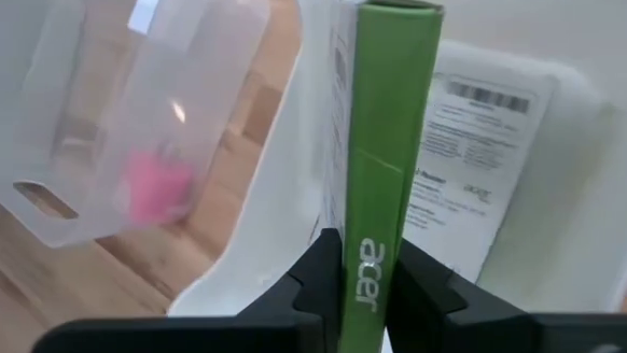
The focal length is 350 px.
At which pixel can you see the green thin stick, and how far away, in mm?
(382,149), 65 mm

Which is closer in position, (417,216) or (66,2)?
(417,216)

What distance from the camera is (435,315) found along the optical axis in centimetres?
5.9

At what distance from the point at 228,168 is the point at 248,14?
0.353 ft

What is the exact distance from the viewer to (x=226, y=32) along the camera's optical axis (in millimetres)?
253

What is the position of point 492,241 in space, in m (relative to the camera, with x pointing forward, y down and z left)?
(0.166, 0.032, -0.088)

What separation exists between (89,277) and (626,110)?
0.37 m

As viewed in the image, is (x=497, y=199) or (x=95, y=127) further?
(x=95, y=127)

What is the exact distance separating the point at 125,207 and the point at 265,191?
4.14 inches

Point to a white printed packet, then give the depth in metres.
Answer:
(479, 164), 0.172 metres

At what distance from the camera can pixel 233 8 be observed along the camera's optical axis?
0.25 meters

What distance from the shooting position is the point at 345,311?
8.0cm

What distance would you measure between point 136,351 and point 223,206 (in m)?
0.21

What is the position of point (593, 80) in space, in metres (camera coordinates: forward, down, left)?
(0.154, -0.044, -0.129)

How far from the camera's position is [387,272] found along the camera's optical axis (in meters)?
0.08

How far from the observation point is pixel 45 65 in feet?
1.00

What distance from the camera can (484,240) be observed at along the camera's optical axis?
0.17 m

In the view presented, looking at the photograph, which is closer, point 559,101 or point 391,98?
point 391,98

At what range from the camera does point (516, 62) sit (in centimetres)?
16.7
